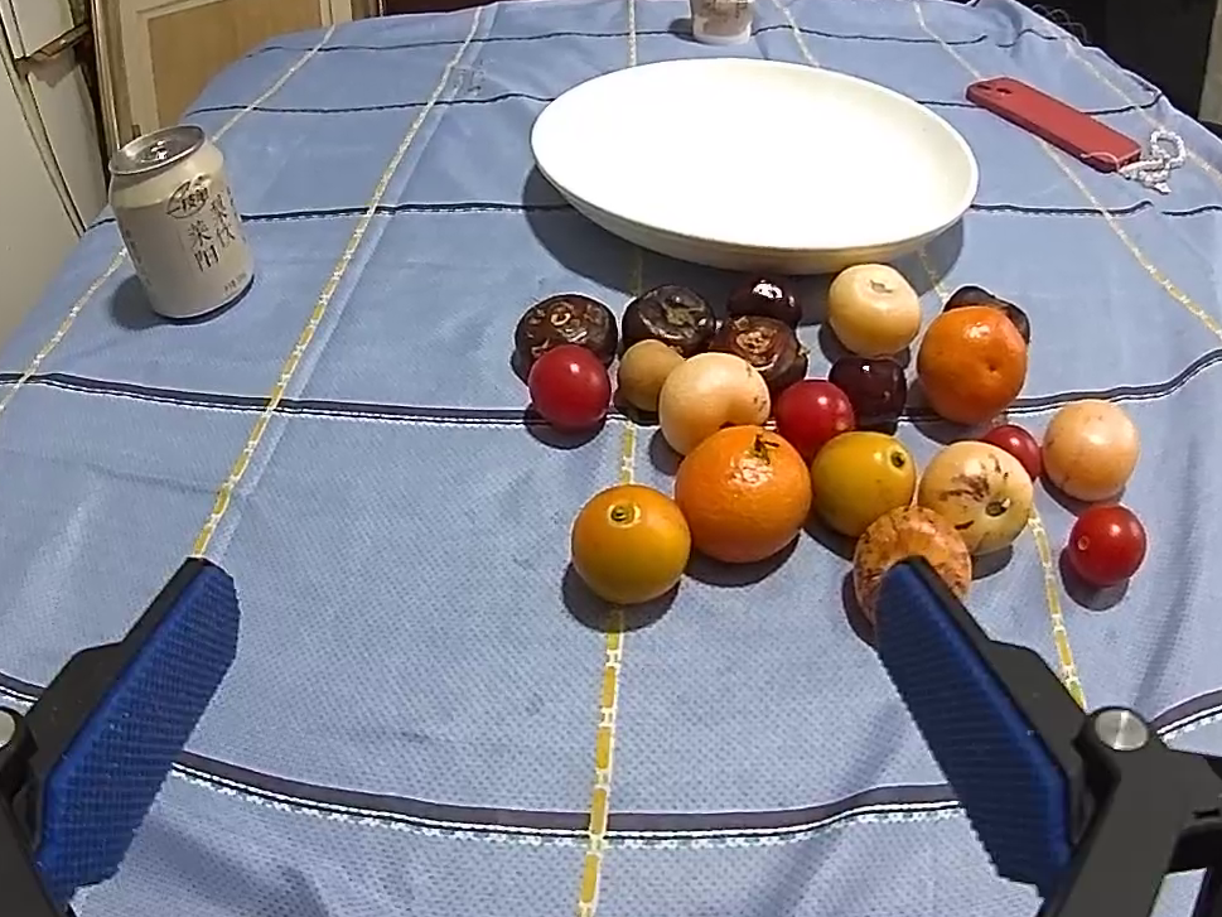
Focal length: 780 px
Question: Width of the small orange at pixel <744, 484> please. I need it in centimetres. Number only.
Answer: 4.2

Question: Which sits in front relative to the camera, the drink can or the small orange at pixel <744, 484>?
Answer: small orange

Question: I'm trying to tell which is farther from the camera, the white plate or the big orange at pixel <969, 358>.
Answer: white plate

Question: How far does the white plate at pixel <738, 165> sit from the drink can at pixel <170, 193> in centimetres? Number only.
Answer: 32.1

